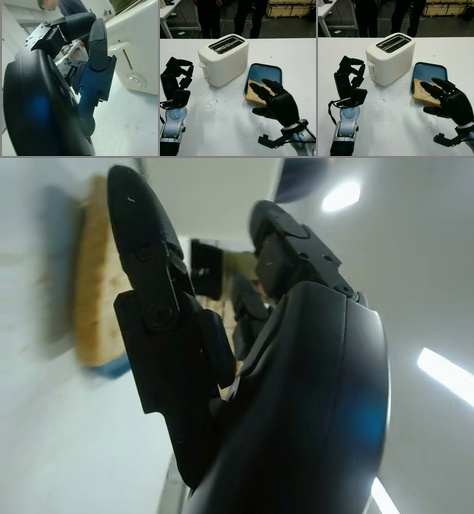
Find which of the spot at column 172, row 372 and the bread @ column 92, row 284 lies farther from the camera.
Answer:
bread @ column 92, row 284
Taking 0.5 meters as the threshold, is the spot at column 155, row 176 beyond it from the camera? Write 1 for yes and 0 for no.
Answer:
0
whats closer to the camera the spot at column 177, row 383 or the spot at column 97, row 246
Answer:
spot at column 177, row 383
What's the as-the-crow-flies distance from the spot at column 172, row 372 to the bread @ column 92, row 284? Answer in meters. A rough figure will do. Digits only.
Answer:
0.12
